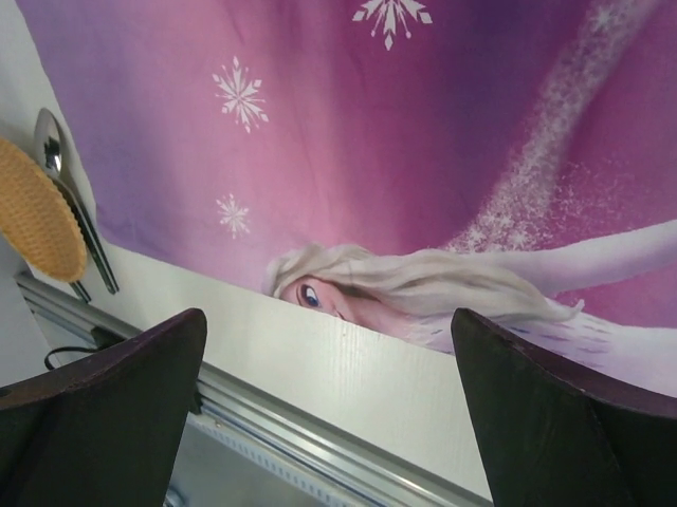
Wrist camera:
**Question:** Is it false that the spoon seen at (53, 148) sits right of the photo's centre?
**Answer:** yes

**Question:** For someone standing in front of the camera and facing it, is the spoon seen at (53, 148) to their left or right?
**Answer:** right

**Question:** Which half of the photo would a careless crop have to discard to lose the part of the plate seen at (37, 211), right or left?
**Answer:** left

